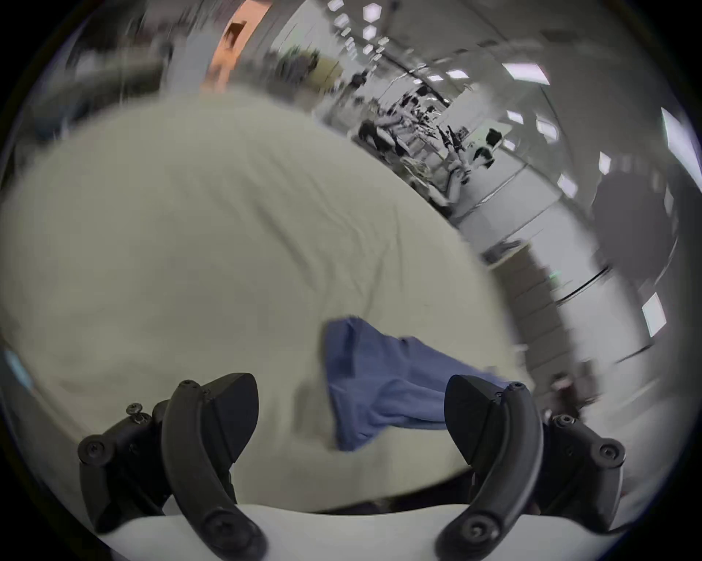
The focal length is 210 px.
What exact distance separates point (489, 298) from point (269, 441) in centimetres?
127.2

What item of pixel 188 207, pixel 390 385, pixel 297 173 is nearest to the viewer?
pixel 188 207

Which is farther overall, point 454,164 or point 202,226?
point 454,164

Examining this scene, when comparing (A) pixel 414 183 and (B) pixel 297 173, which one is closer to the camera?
(B) pixel 297 173

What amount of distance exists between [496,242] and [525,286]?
1864mm

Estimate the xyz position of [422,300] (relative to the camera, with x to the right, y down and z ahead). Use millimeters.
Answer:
(155, 42, 434)

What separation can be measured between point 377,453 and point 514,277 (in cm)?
149.8

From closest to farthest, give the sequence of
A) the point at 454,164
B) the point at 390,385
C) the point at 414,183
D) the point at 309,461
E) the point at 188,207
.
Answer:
1. the point at 309,461
2. the point at 188,207
3. the point at 390,385
4. the point at 414,183
5. the point at 454,164

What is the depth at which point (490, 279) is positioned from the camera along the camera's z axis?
1.341 m

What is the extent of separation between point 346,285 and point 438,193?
2.786 meters

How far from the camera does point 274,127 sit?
16.44 inches

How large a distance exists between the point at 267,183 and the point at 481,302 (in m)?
0.973

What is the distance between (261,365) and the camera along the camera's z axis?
17.0cm

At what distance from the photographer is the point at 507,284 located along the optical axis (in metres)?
1.196

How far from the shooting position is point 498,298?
1212mm

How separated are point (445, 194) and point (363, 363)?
9.726 feet

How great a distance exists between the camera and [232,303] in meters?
0.179

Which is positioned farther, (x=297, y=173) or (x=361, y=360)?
(x=297, y=173)

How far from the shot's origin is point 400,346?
0.300 metres

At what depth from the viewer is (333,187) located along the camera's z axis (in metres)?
0.423

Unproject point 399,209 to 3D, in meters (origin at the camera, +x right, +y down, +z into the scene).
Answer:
(0.156, -0.233, 0.632)

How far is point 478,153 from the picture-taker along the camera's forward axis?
1.962 m

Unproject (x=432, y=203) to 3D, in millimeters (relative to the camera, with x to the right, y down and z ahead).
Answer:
(1055, -1019, 2447)
